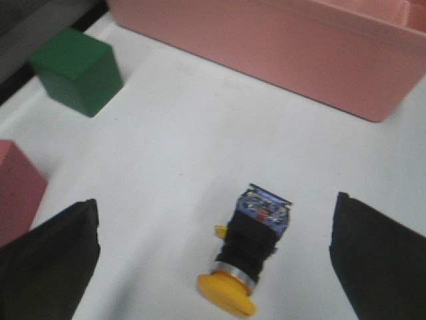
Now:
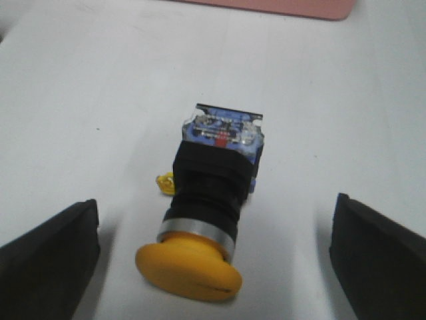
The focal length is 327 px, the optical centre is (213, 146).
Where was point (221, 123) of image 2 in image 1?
[263, 202]
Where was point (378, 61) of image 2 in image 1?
[394, 165]
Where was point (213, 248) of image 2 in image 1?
[242, 286]
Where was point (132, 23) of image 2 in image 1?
[215, 91]
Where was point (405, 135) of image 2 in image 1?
hidden
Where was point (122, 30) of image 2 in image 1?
[207, 96]
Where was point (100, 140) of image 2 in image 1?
[180, 184]
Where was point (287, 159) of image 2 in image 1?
[303, 230]
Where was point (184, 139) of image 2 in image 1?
[237, 209]
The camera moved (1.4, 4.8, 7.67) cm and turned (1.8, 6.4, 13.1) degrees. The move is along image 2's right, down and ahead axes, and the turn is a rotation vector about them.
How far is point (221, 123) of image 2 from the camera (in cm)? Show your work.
Same point in image 1: (263, 202)
Lens distortion: small
With the camera's turn undone = (263, 202) rotated by (-1.8, -6.4, -13.1) degrees = (239, 203)
Disparity in y = 203 − 123 = 80 px
Pixels from centre = 203 − 146 = 57 px
Depth = (focal length × move down − pixels from centre × move ahead) / disparity = (327 × 4.8 − 57 × 7.67) / 80 = (1569.6 − 437.19) / 80 = 1132.41 / 80 = 14.2 cm
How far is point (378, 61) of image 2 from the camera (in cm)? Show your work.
Same point in image 1: (394, 165)
Lens distortion: small
With the camera's turn undone = (394, 165) rotated by (-1.8, -6.4, -13.1) degrees = (350, 139)
Disparity in y = 139 − 61 = 78 px
Pixels from centre = 139 − 146 = -7 px
Depth = (focal length × move down − pixels from centre × move ahead) / disparity = (327 × 4.8 − (-7) × 7.67) / 78 = (1569.6 − (-53.69)) / 78 = 1623.29 / 78 = 20.8 cm
